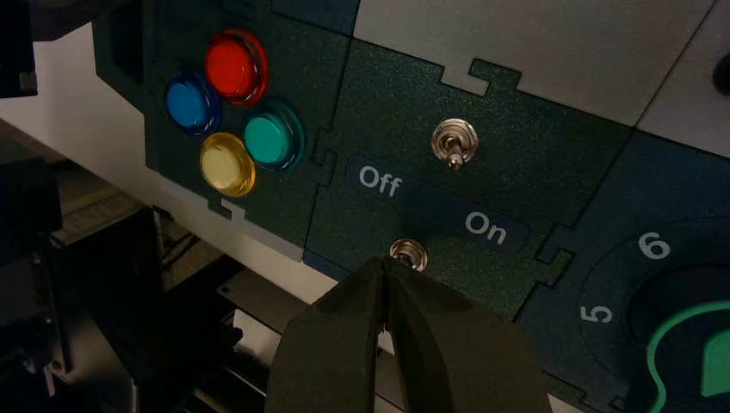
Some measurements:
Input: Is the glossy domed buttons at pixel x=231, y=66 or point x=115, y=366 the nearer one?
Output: The glossy domed buttons at pixel x=231, y=66
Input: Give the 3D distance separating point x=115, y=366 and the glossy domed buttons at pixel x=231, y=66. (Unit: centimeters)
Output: 25.4 cm
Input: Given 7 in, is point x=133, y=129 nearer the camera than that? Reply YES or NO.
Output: NO
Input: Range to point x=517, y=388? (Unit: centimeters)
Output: 6.9 cm
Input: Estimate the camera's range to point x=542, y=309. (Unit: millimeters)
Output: 144 mm
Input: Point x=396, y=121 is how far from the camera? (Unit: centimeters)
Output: 14.2 cm
